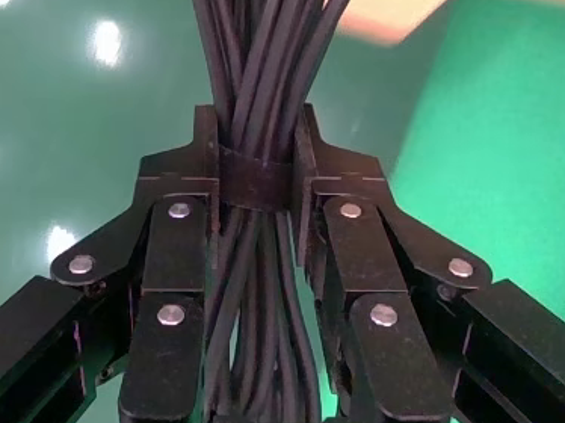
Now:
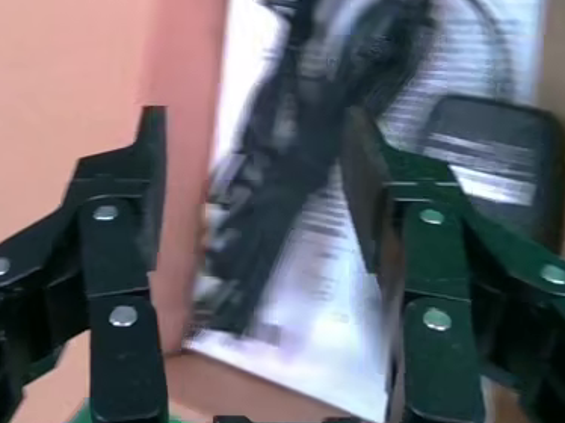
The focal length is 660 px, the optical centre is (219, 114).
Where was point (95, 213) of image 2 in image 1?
on the gripper
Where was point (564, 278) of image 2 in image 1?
on the gripper
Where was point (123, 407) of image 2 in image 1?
on the gripper
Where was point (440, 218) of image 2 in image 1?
on the gripper
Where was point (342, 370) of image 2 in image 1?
out of view
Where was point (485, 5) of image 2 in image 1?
out of view
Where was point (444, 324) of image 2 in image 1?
on the gripper
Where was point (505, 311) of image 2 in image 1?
on the gripper
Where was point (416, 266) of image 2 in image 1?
on the gripper
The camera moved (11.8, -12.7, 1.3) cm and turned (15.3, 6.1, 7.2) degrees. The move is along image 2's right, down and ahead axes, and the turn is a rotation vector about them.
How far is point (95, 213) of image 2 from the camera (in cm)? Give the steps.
In image 1: it moves with the camera, so can't triangulate
Depth by eye: about 11.8 cm
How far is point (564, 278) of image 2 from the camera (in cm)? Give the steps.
In image 1: it moves with the camera, so can't triangulate
Depth by eye: about 10.3 cm
